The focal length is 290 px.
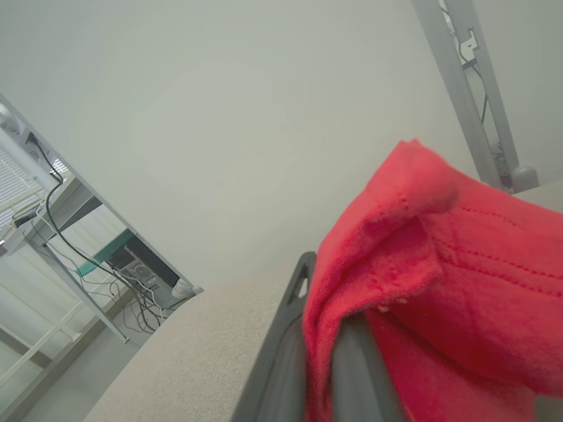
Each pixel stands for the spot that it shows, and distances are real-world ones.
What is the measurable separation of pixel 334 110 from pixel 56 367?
2.04m

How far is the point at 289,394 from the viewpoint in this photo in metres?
0.06

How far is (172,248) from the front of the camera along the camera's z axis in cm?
100.8

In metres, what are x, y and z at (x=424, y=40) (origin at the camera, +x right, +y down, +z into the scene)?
(0.227, -0.272, 0.451)

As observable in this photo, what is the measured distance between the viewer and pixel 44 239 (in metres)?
1.36

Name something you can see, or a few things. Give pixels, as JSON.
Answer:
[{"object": "red cloth", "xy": [468, 264]}]

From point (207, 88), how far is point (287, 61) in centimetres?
18.7

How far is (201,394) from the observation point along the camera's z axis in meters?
0.30

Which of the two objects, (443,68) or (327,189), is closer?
(443,68)

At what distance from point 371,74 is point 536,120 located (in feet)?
0.95

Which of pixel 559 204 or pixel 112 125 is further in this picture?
pixel 112 125

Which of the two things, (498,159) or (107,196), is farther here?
(107,196)

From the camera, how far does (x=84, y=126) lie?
2.745 feet

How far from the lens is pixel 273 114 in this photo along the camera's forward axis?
24.35 inches

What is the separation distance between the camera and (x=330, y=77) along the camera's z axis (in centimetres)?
53.6

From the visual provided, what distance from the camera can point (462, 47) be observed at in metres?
0.44

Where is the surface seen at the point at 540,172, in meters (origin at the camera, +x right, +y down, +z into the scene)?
(0.473, -0.073, 0.476)

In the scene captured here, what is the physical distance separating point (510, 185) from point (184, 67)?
0.69 m
